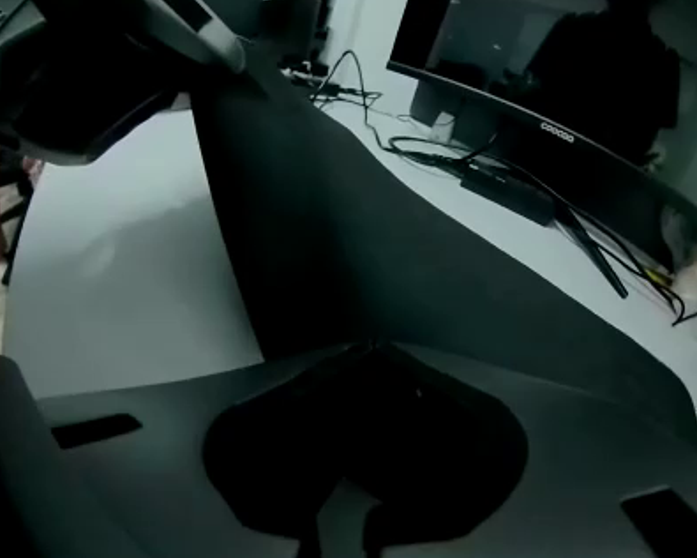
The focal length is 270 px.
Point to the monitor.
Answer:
(627, 98)

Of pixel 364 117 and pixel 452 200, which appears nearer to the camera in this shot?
pixel 452 200

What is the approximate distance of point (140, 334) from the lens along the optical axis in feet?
0.369

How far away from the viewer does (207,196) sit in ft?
0.623

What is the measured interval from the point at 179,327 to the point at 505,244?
10.39 inches

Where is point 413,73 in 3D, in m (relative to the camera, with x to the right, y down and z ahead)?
(0.101, -0.321, 0.334)

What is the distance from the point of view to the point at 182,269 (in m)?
0.142

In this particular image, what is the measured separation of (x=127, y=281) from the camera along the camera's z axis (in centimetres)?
12.7

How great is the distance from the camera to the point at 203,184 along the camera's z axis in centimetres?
20.0

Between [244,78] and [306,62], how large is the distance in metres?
0.687

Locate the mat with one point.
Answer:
[382,241]

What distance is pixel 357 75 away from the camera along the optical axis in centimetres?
63.7

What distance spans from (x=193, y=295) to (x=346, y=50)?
0.826m

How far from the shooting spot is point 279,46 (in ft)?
2.205

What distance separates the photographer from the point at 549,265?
0.223 metres

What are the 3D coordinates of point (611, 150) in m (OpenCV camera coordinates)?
(0.294, -0.125, 0.194)

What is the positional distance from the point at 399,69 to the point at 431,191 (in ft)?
0.832

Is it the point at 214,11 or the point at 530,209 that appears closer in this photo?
the point at 530,209

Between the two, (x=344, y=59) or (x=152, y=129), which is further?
(x=344, y=59)
